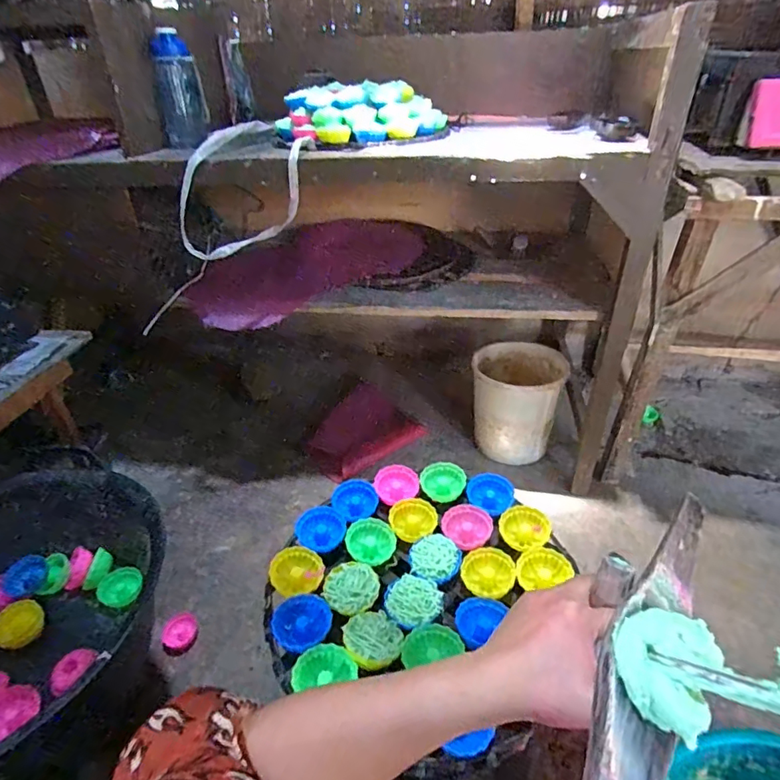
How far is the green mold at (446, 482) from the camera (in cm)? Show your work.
Edge pixels: (419, 482), (466, 482)
Physical size ≈ 6.8 cm
Size in the image = 466 − 419 = 47 px
Focal length ≈ 500 px
Depth = focal length × physical size ÷ size in the image = 500 × 6.8 ÷ 47 = 72.3 cm
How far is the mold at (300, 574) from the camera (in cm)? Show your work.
Edge pixels: (267, 571), (324, 571)
Physical size ≈ 6.8 cm
Size in the image = 324 − 267 = 57 px
Depth = focal length × physical size ÷ size in the image = 500 × 6.8 ÷ 57 = 59.6 cm
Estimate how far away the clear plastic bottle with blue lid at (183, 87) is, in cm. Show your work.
Edge pixels: (165, 27), (193, 149)
Physical size ≈ 24.4 cm
Size in the image = √((193 − 165)² + (149 − 27)²) = 125 px
Depth = focal length × physical size ÷ size in the image = 500 × 24.4 ÷ 125 = 97.6 cm
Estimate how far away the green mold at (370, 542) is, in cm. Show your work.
Edge pixels: (344, 542), (397, 542)
Physical size ≈ 6.7 cm
Size in the image = 397 − 344 = 53 px
Depth = focal length × physical size ÷ size in the image = 500 × 6.7 ÷ 53 = 63.2 cm
